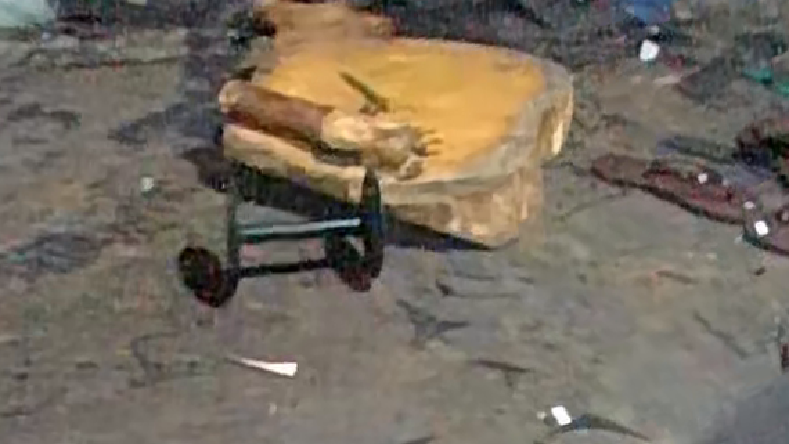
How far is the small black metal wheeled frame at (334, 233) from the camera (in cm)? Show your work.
Edges: (176, 256), (387, 233)
Real size ≈ 25.3 cm
Size in the image = √((387 - 176)² + (256 - 233)²) = 212 px
Focal length ≈ 1050 px
Distance from the camera = focal length · real size / size in the image = 1050 · 25.3 / 212 = 125.3 cm
